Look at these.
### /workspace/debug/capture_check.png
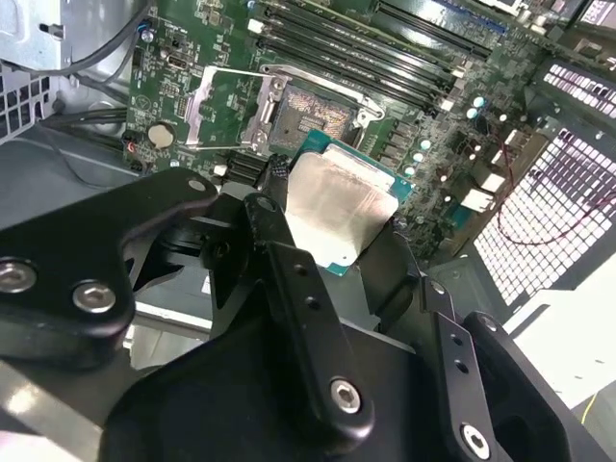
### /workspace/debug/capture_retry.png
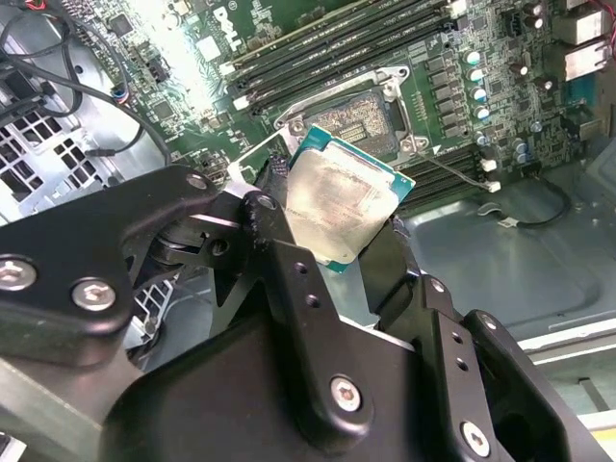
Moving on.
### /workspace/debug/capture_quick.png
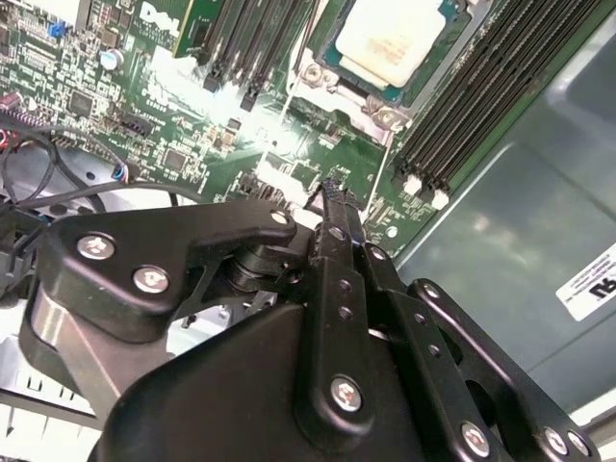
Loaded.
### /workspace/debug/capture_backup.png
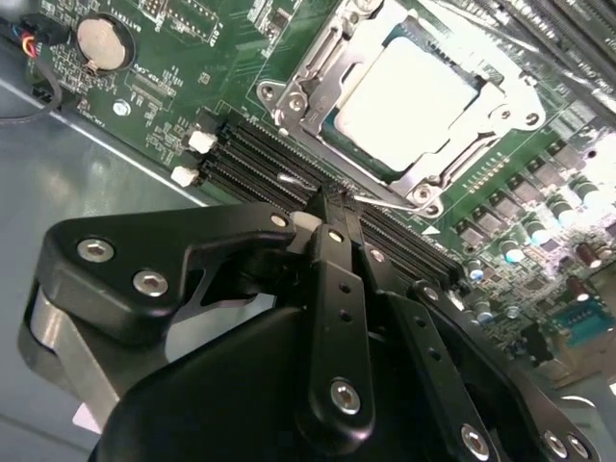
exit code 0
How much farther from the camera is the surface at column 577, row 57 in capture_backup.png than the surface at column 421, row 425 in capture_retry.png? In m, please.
0.066 metres
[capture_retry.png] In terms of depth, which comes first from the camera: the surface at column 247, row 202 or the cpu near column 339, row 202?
the surface at column 247, row 202
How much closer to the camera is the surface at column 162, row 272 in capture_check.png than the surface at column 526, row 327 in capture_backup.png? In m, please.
0.118 metres
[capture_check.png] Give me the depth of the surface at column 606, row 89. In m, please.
0.219 metres
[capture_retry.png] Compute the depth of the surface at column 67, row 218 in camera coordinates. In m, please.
0.071 metres
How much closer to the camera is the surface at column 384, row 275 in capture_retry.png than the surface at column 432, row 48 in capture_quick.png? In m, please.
0.058 metres
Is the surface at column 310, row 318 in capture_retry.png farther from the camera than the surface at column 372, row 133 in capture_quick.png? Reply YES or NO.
NO
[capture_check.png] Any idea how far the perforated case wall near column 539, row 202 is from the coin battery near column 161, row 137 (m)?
0.295 metres
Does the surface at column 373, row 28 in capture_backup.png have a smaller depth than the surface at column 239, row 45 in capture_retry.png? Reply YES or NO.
YES
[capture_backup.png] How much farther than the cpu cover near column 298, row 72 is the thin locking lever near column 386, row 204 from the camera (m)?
0.033 metres
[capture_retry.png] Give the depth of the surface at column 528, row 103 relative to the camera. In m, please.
0.273 metres
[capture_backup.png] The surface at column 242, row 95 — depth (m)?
0.165 metres
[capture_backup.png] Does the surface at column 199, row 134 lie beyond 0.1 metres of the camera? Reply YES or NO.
YES
